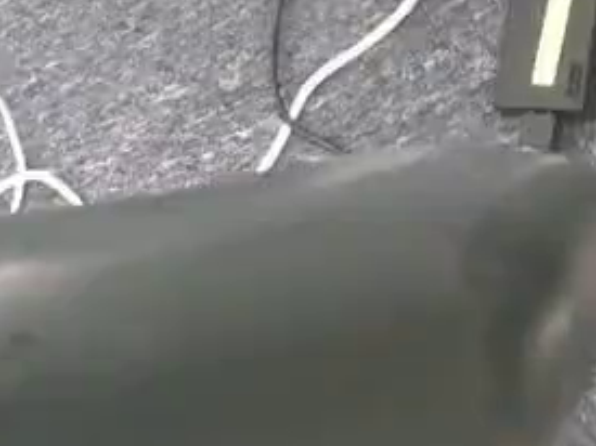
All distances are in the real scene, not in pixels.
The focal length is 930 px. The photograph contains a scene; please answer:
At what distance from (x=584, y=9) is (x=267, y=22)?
226 millimetres

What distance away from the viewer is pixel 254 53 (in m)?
0.709

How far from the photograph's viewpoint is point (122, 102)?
2.502ft

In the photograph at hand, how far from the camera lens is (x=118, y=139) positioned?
75.8cm

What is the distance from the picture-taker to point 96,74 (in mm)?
779

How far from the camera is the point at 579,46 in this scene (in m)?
0.576

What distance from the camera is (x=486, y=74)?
2.035 feet

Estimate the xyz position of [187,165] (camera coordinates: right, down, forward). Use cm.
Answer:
(-8.7, -4.4, 72.1)

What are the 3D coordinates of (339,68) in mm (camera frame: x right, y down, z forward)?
(25, -109, 669)

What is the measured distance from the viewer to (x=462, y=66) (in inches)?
24.69

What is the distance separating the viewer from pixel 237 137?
0.705m

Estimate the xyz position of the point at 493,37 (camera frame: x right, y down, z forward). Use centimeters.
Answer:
(11.8, -11.8, 62.2)

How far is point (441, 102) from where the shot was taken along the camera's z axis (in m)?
0.631
